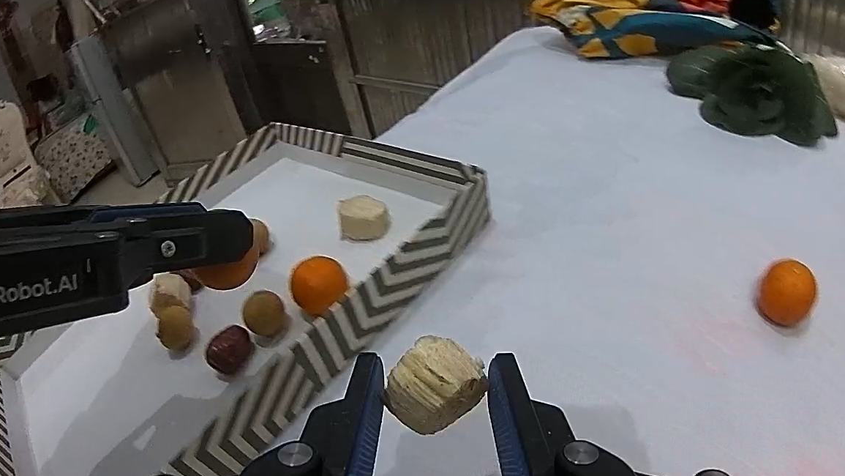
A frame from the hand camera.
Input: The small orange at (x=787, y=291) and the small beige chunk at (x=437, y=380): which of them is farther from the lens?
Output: small orange
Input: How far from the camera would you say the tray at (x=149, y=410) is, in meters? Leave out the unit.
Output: 0.208
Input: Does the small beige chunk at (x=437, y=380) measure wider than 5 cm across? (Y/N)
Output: N
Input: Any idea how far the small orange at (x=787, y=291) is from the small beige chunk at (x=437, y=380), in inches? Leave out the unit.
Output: 7.1
